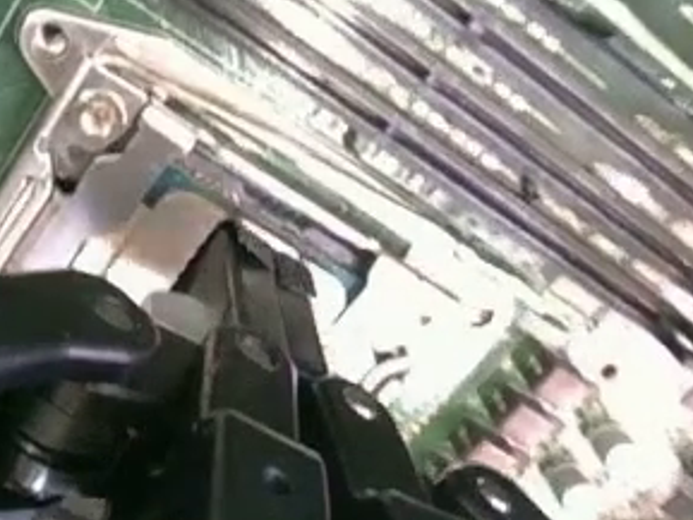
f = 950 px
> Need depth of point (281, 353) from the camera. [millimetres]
133mm
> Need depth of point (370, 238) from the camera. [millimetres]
173mm
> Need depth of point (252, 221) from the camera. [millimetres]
164mm
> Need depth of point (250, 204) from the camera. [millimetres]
163mm
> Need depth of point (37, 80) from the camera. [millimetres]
151mm
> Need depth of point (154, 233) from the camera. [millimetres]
160mm
